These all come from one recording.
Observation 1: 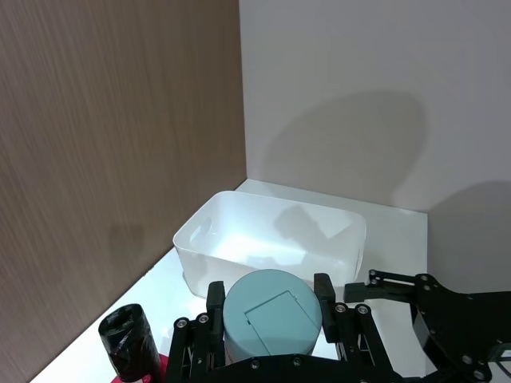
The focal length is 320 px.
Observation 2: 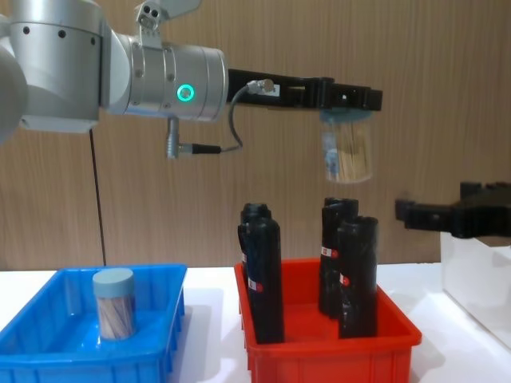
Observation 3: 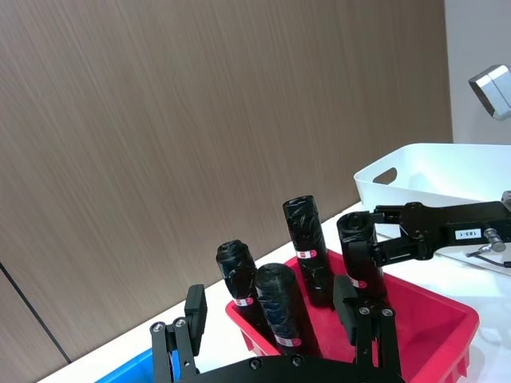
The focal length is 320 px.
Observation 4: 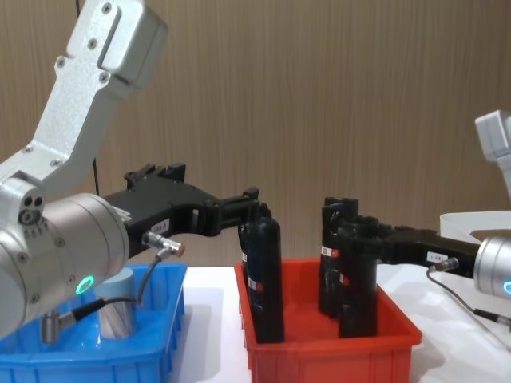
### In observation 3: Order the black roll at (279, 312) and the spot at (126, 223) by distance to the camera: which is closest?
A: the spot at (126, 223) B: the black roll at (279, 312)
B

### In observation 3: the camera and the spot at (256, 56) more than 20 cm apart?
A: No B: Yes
B

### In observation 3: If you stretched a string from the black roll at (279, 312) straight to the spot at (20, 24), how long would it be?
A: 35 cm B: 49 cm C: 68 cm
B

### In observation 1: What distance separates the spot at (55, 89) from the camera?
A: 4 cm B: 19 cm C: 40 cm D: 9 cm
C

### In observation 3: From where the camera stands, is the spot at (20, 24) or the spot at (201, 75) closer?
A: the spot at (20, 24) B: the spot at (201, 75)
A

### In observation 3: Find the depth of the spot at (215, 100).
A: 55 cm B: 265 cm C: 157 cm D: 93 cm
A

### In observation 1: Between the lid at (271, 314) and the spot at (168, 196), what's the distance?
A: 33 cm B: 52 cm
B

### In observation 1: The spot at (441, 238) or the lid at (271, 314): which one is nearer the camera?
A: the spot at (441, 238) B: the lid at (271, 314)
B

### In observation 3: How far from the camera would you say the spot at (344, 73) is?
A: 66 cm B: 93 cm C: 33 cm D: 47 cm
A

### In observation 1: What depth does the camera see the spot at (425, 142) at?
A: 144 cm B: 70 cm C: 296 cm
B

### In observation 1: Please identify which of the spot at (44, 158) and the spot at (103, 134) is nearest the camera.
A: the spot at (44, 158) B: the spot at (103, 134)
A

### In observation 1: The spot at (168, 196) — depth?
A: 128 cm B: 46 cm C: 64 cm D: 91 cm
C

